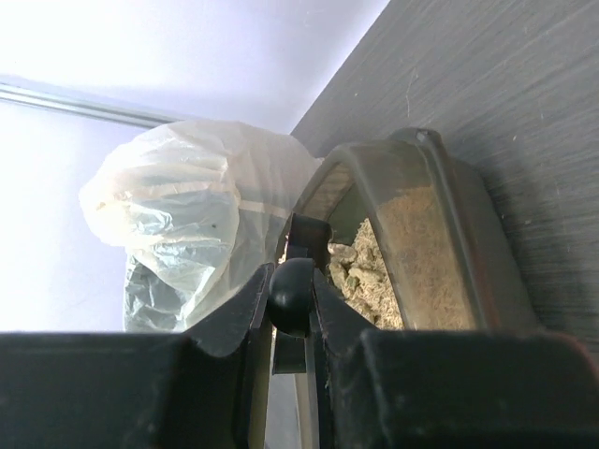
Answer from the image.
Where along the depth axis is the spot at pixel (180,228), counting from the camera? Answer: 12.2 inches
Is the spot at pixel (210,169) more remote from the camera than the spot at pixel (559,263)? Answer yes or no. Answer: Yes
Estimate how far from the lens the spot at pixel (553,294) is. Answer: 8.7 inches
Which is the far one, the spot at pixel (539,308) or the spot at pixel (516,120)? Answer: The spot at pixel (516,120)
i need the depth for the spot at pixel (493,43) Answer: 11.5 inches
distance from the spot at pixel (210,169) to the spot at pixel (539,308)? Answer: 11.2 inches
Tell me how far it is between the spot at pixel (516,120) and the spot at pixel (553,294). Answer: 5.0 inches
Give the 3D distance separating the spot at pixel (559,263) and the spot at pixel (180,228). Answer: 10.8 inches
